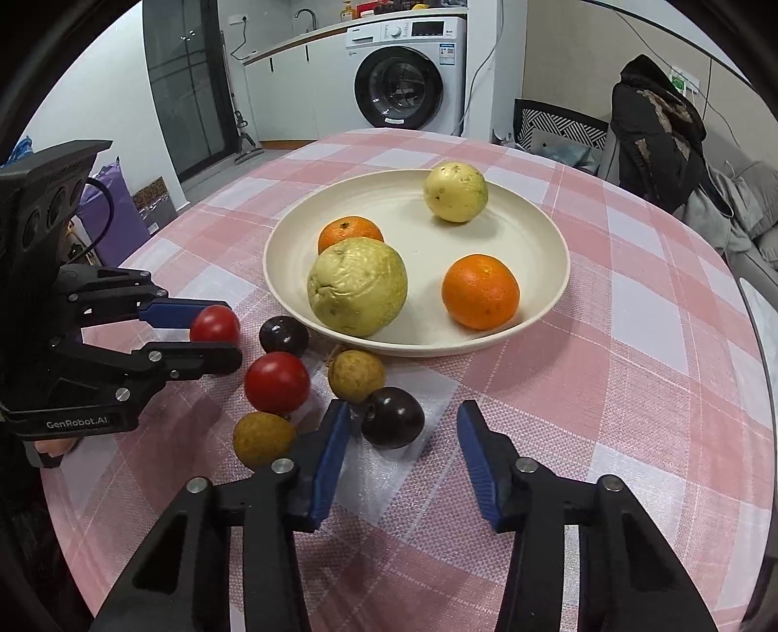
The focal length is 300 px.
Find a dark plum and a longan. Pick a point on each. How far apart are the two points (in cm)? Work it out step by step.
Dark plum: at (393, 417), depth ~ 10.9 cm
Longan: at (264, 439), depth ~ 10.1 cm
Offset across the image ~ 5.1 cm
Depth offset = 10.9 - 10.1 = 0.8 cm
Straight-line distance = sqrt(offset across the image**2 + depth offset**2) = sqrt(5.1**2 + 0.8**2) = 5.2 cm
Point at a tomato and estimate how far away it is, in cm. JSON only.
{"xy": [215, 324], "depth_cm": 13.4}
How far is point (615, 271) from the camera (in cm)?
19.3
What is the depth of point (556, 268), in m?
0.160
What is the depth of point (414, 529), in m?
0.100
